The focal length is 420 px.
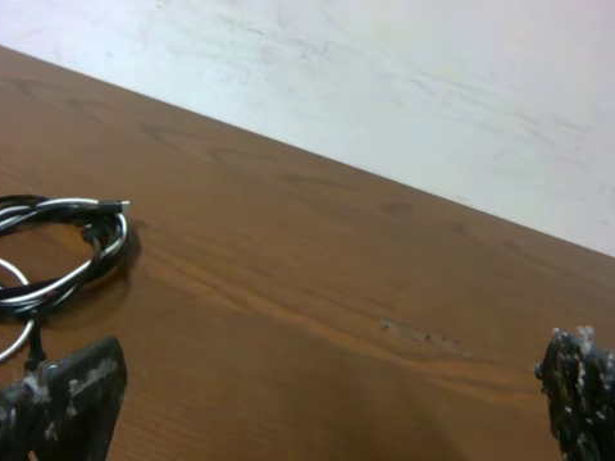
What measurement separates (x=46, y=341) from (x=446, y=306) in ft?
1.059

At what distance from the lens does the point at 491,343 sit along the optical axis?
0.364m

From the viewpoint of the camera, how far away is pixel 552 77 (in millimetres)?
495

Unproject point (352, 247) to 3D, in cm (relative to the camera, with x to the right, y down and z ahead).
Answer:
(4.9, 1.8, 43.8)

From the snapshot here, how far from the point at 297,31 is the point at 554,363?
0.547m

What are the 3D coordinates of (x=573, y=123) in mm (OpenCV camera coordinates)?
(341, -137, 513)

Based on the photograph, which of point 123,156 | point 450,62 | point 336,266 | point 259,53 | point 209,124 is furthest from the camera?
point 209,124

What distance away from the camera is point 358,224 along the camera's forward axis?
47.8cm

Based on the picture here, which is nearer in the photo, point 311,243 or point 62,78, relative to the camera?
point 311,243

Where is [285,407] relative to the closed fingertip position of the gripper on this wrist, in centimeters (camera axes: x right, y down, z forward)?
(-1.8, 8.0, 17.4)

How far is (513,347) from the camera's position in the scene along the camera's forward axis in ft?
1.200

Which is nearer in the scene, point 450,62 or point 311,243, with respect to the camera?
point 311,243

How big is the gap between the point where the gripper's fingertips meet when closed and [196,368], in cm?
20.6

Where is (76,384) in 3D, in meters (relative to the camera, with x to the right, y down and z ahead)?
(-0.041, 0.028, 0.076)

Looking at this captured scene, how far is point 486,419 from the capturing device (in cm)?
29.5

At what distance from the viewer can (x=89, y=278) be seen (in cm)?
29.2

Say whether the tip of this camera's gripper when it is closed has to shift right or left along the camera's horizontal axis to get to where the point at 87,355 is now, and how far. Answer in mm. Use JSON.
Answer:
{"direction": "left", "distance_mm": 48}

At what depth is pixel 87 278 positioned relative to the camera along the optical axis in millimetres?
291

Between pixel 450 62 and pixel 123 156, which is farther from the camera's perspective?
pixel 450 62

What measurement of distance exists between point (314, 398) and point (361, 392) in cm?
3.6

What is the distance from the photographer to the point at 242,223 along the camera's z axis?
0.427 meters

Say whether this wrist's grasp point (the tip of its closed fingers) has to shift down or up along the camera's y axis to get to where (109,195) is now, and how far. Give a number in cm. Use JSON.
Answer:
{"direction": "up", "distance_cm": 6.9}

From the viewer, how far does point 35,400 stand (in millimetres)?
69

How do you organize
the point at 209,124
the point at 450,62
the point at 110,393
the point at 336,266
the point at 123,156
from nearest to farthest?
1. the point at 110,393
2. the point at 336,266
3. the point at 123,156
4. the point at 450,62
5. the point at 209,124

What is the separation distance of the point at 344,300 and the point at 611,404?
11.83 inches

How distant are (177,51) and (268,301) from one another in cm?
43.3

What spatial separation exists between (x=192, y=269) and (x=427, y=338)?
20.7cm
